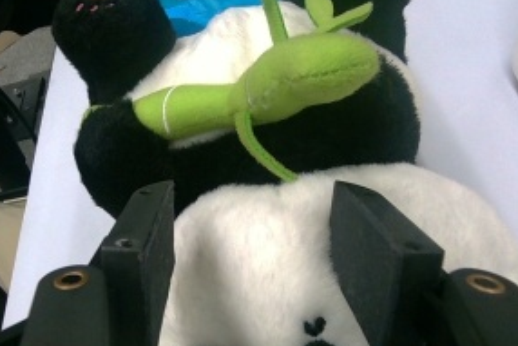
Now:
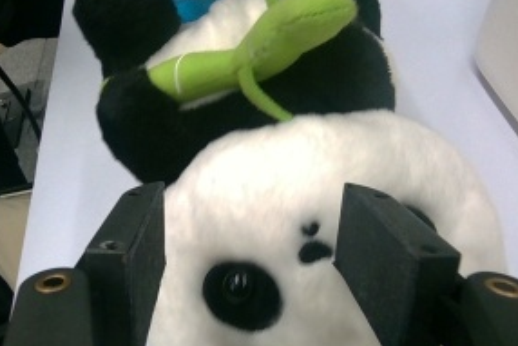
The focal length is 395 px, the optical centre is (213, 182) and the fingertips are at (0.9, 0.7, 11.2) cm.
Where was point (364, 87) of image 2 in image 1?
[382, 133]
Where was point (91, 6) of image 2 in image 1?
[70, 25]
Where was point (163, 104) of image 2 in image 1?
[150, 145]
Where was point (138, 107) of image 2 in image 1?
[120, 151]
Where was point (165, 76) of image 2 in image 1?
[152, 113]
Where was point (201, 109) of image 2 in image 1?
[193, 148]
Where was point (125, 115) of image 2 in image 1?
[105, 159]
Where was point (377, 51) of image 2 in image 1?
[401, 91]
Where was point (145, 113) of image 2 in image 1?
[128, 157]
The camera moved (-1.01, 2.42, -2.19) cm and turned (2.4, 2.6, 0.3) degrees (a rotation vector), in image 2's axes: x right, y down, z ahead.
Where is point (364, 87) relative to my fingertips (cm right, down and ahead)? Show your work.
In image 1: (382, 133)
Lens distortion: small
Without the rotation = (382, 133) rotated by (-2.4, -2.6, -0.3) degrees = (360, 150)
Parallax in y = 150 - 87 = 63 px
Pixels from centre = 150 - 182 = -32 px
Depth = (focal length * move down - pixels from centre * move ahead) / parallax = (395 * 2.42 - (-32) * (-2.19)) / 63 = (955.9 - 70.08) / 63 = 885.82 / 63 = 14.1 cm
Right of the camera = (x - centre x) * depth / focal length = (364 - 213) * 14.1 / 395 = 5.4 cm
Down from the camera = (y - centre y) * depth / focal length = (87 - 182) * 14.1 / 395 = -3.4 cm
Offset = (right, down, depth) - fingertips = (5.4, -3.4, 14.1) - (0.9, 0.7, 11.2) = (4.5, -4.1, 2.9) cm
Would closing now pinch that exact spot? no
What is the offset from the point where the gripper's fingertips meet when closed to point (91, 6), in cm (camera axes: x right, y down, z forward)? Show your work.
In image 1: (70, 25)
Lens distortion: small
Without the rotation = (70, 25) rotated by (-2.4, -2.6, -0.3) degrees = (51, 42)
Parallax in x = 51 - 91 = -40 px
Pixels from centre = 51 - 213 = -162 px
Depth = (focal length * move right - pixels from centre * move ahead) / parallax = (395 * (-1.01) - (-162) * (-2.19)) / (-40) = (-398.95 - 354.78) / (-40) = -753.73 / (-40) = 18.8 cm
Right of the camera = (x - centre x) * depth / focal length = (91 - 213) * 18.8 / 395 = -5.8 cm
Down from the camera = (y - centre y) * depth / focal length = (6 - 182) * 18.8 / 395 = -8.4 cm
Offset = (right, down, depth) - fingertips = (-5.8, -8.4, 18.8) - (0.9, 0.7, 11.2) = (-6.7, -9.1, 7.6) cm
Would closing now pinch that exact spot? no
